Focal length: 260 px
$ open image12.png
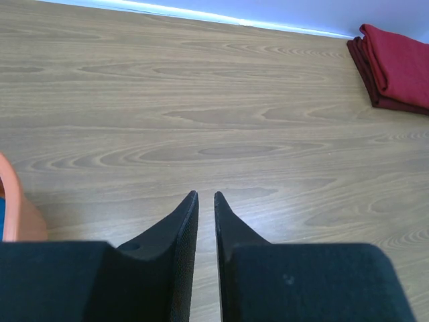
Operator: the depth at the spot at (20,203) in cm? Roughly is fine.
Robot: 19
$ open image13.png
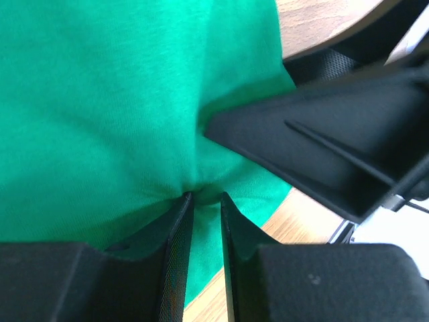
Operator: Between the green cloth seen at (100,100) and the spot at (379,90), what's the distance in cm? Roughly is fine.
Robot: 10
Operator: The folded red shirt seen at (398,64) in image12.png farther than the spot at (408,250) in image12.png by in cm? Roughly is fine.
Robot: 12
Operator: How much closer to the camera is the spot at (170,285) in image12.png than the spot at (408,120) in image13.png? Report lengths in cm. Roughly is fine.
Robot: 3
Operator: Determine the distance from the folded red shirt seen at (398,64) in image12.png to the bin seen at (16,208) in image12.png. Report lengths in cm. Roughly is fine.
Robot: 76
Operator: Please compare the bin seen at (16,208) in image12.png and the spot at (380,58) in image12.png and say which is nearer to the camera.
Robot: bin seen at (16,208) in image12.png
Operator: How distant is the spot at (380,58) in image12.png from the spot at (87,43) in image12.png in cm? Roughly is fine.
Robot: 63
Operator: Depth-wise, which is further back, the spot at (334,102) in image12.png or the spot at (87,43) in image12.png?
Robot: spot at (334,102) in image12.png
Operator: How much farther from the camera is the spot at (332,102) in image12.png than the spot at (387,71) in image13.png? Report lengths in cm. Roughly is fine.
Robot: 49
